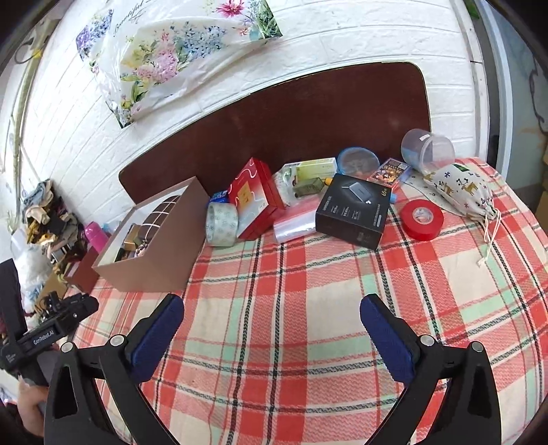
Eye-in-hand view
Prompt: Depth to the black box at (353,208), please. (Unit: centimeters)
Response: ~28.2 cm

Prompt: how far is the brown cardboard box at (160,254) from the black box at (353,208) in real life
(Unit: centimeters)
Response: ~33.9 cm

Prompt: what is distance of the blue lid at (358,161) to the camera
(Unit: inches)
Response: ~15.6 in

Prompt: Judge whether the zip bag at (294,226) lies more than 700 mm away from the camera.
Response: no

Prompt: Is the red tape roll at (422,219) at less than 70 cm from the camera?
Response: yes

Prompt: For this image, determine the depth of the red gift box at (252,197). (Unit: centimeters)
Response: ~37.9 cm

